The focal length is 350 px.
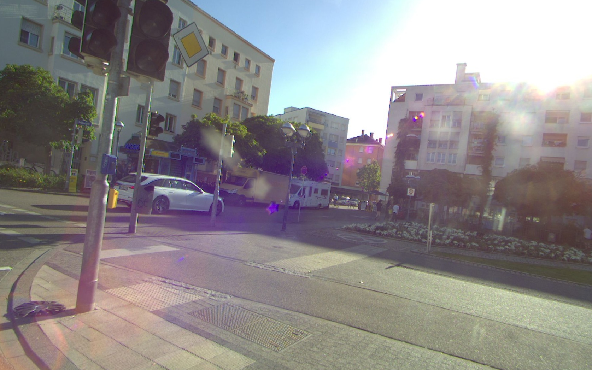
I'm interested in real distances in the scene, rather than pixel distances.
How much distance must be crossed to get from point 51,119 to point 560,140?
5236 centimetres

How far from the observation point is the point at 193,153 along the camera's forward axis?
23.6 m

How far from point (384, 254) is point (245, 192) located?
15883 mm

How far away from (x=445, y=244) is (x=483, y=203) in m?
37.1

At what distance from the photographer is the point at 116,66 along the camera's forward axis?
11.9ft

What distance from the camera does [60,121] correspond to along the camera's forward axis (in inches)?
665

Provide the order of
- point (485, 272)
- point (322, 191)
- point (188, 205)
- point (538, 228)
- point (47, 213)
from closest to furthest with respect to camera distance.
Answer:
point (485, 272) < point (47, 213) < point (188, 205) < point (538, 228) < point (322, 191)

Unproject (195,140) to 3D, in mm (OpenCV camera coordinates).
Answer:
(-7649, -3296, 26801)

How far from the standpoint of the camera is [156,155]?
21999 millimetres

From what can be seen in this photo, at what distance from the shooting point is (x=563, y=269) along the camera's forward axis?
11120 mm

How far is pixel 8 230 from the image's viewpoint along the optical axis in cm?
707

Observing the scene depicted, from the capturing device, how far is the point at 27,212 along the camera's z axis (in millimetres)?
10049

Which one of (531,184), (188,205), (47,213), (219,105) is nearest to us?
(47,213)

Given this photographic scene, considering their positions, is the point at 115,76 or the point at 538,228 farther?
the point at 538,228

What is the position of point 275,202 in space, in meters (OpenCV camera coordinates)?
(-1.63, 1.39, 28.11)

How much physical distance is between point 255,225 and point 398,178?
132 feet

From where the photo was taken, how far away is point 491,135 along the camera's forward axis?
45553 millimetres

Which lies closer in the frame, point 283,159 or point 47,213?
point 47,213

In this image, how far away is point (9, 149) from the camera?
2901 centimetres

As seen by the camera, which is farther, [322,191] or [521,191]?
[322,191]

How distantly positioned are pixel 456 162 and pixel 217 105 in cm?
3224

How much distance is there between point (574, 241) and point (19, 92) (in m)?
35.4

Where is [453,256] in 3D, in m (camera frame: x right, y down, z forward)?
(5.08, 2.22, 11.14)
